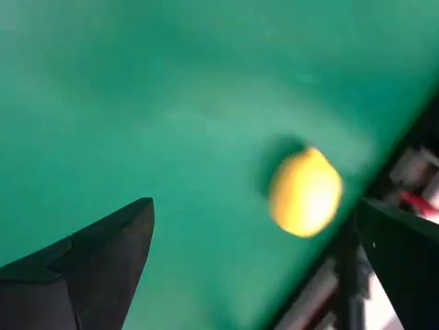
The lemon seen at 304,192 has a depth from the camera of 21.8 cm.
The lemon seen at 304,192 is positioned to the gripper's right.
